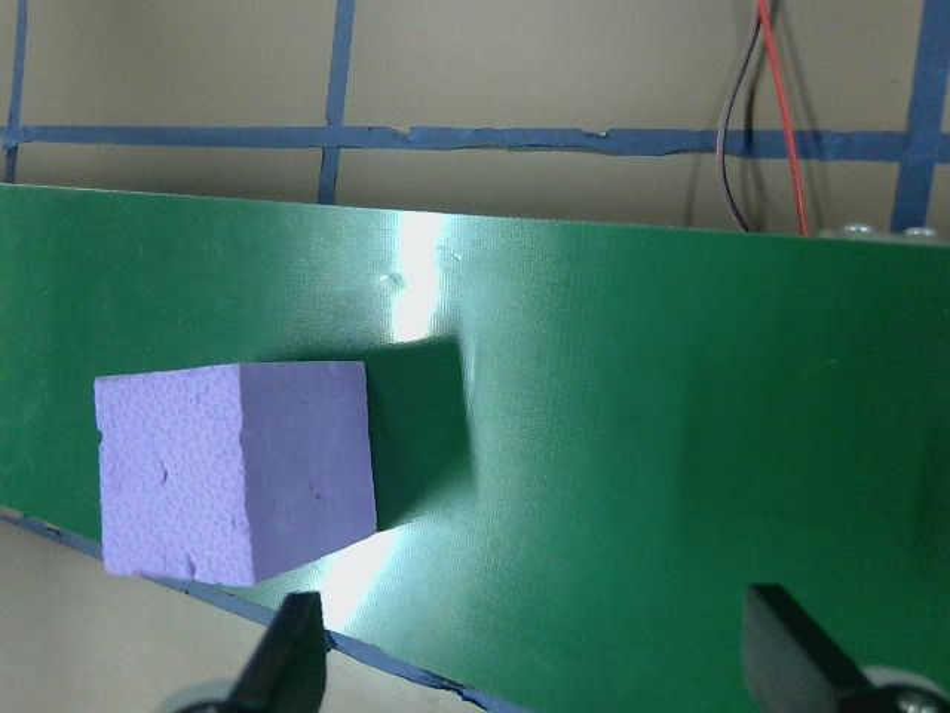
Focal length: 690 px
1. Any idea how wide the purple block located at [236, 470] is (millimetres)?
Maybe 80 millimetres.
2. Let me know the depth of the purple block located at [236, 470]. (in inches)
That's 7.1 inches.
